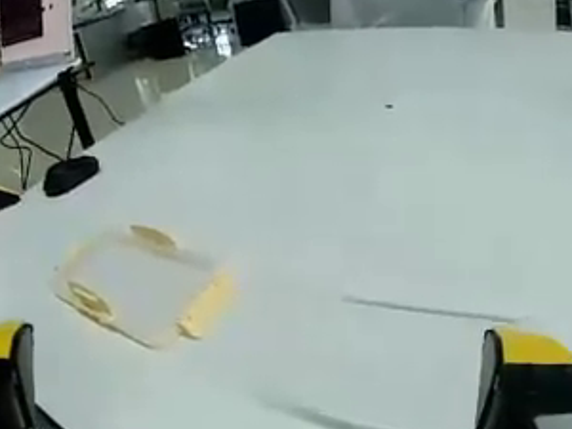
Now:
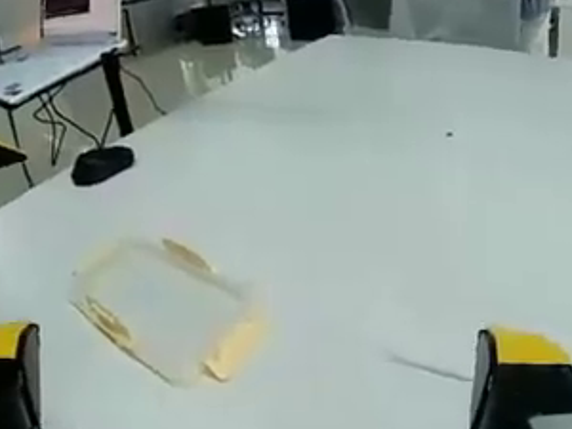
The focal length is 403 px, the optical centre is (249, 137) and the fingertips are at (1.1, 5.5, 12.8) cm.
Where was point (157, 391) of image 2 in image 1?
[138, 356]
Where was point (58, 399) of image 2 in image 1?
[48, 381]
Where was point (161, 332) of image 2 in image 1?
[138, 306]
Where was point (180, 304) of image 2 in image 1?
[153, 280]
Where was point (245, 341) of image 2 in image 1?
[216, 303]
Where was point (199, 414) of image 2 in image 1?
[176, 370]
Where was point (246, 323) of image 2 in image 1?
[216, 288]
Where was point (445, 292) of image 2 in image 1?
[399, 242]
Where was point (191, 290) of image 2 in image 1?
[164, 269]
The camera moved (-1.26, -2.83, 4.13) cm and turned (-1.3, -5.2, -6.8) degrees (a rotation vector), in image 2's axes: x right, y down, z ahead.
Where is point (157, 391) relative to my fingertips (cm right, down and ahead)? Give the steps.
Same point in image 1: (138, 356)
Lens distortion: too large to triangulate
Depth by eye ≈ 24.8 cm
Right of the camera ≈ -6.8 cm
Down from the camera ≈ 18.7 cm
Offset = (right, down, depth) - fingertips = (-6.8, 18.7, 24.8) - (1.1, 5.5, 12.8) = (-7.9, 13.2, 12.0) cm
If I closed now, would that point be between the fingertips? no
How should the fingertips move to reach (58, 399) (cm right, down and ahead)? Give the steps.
Same point in image 1: (48, 381)
Lens distortion: too large to triangulate
Depth by eye ≈ 23.7 cm
Right of the camera ≈ -14.8 cm
Down from the camera ≈ 20.3 cm
Offset = (right, down, depth) - fingertips = (-14.8, 20.3, 23.7) - (1.1, 5.5, 12.8) = (-15.9, 14.8, 10.9) cm
If I closed now, would that point be between the fingertips? no
